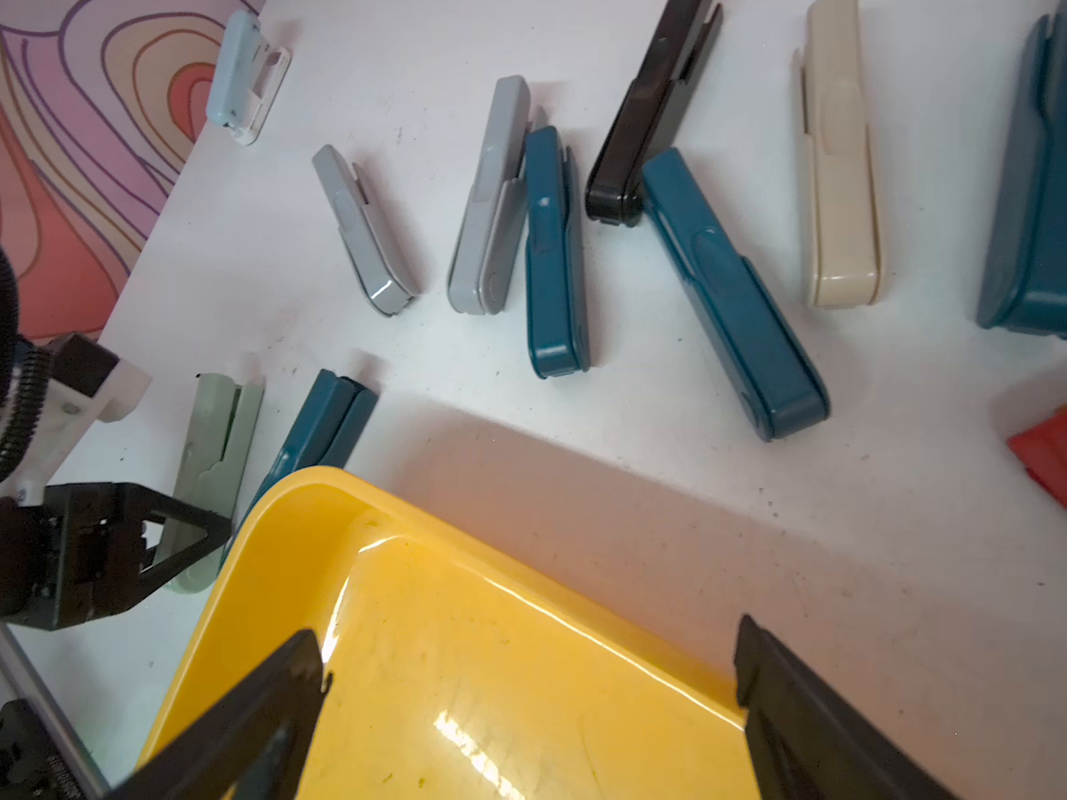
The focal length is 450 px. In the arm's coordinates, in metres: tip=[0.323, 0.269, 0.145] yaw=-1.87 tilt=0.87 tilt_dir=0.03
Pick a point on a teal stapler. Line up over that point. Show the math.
Teal stapler: pixel (324, 429)
Spot straight below the gripper: (622, 626)
Gap right in the picture ~ -0.193 m
Gap up in the picture ~ 0.094 m
Picture right, in the arm's axes = (cos(yaw), sin(yaw)) = (cos(-1.87), sin(-1.87)) = (-0.295, -0.956)
Picture up, in the arm's axes = (-sin(yaw), cos(yaw)) = (0.956, -0.295)
Move = gap right * picture right + gap up * picture up = -0.193 * (-0.295, -0.956) + 0.094 * (0.956, -0.295) = (0.147, 0.157) m
Goal = tip + move = (0.323, 0.269) + (0.147, 0.157) = (0.470, 0.426) m
Distance to move = sqrt(0.147**2 + 0.157**2) = 0.215 m
Already lined up (within 0.02 m)? 0.215 >= 0.02, so no
